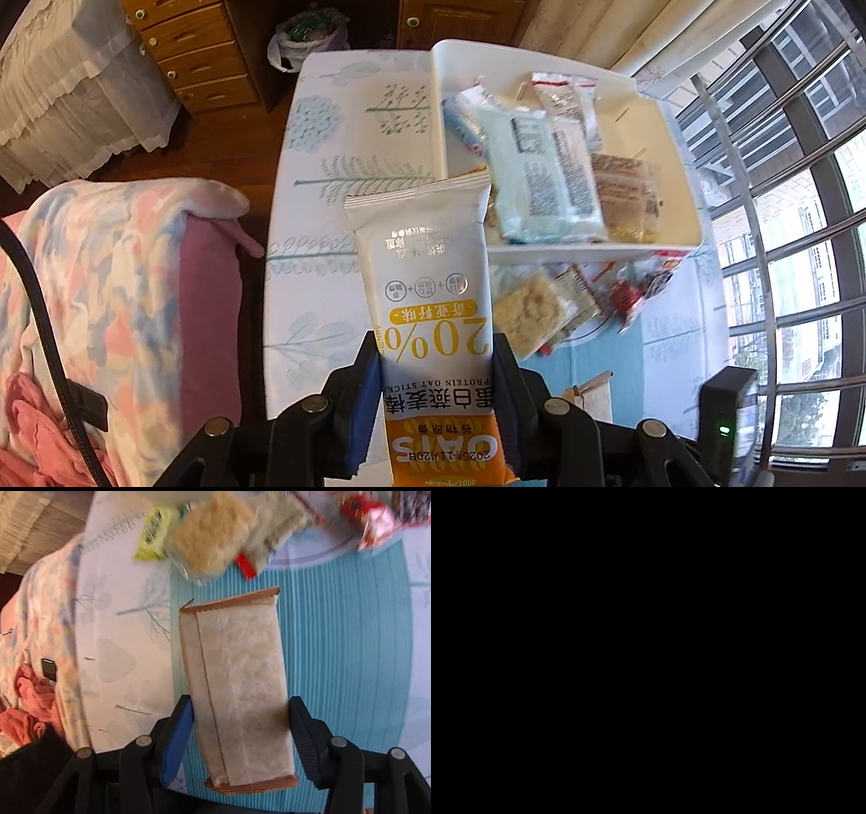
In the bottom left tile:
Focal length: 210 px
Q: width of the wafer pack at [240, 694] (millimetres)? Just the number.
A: 52
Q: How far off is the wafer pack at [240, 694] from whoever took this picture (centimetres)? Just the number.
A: 10.9
